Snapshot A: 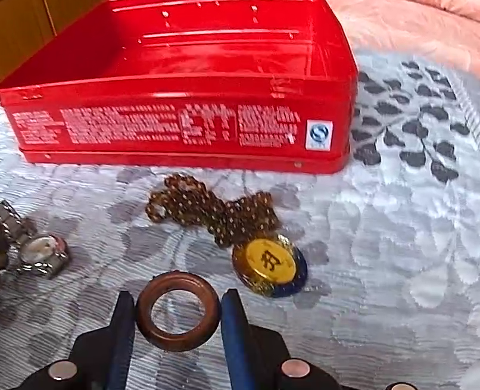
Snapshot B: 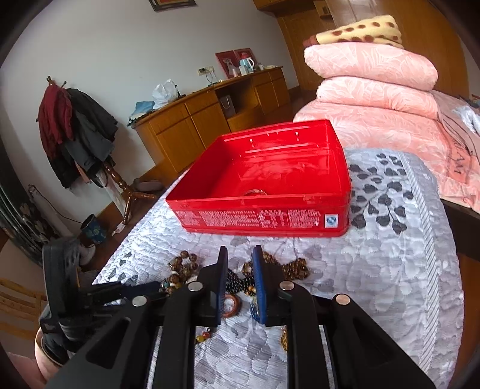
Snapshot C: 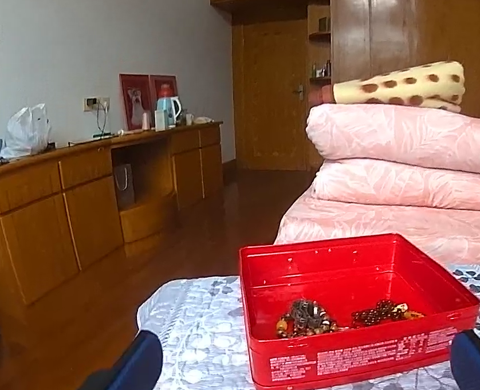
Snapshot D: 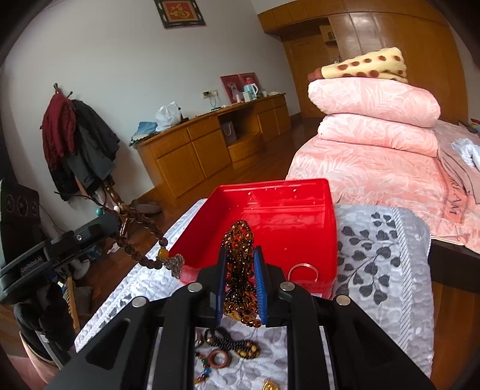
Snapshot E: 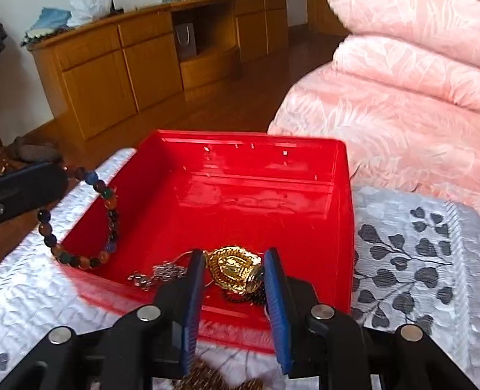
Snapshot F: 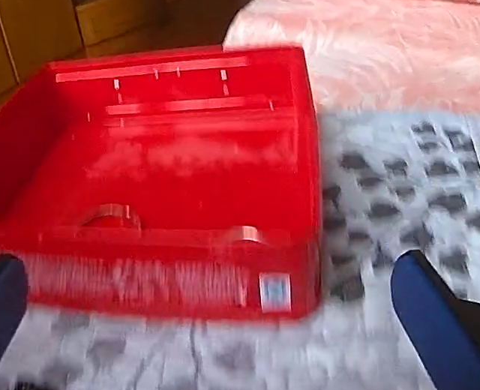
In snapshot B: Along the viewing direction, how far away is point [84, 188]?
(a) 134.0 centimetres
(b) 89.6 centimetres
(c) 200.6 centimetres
(a)

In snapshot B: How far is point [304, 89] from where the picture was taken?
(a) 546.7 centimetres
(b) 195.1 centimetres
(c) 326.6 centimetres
(c)

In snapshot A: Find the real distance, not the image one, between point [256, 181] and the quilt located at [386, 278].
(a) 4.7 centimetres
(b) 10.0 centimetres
(b)

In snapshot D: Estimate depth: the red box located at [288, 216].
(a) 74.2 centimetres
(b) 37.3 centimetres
(b)

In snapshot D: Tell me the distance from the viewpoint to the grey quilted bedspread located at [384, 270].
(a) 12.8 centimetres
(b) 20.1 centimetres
(b)

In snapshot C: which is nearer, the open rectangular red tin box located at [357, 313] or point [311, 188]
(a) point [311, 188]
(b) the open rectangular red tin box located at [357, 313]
(b)

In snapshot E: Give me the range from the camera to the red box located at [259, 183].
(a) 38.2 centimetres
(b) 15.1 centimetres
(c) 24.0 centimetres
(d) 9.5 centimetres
(a)

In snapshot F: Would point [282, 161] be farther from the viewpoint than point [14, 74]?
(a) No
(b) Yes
(a)

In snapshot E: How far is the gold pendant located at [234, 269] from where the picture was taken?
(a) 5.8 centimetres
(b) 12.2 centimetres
(b)

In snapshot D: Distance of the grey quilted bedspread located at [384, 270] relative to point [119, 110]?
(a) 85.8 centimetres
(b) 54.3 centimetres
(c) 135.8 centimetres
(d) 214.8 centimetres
(d)

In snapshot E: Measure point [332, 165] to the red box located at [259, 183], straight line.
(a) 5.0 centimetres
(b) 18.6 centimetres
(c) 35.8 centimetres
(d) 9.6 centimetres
(d)

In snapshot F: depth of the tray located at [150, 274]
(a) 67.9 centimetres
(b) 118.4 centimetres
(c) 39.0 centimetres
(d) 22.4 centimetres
(d)

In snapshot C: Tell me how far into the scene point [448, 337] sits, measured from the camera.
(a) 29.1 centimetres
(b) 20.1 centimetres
(a)

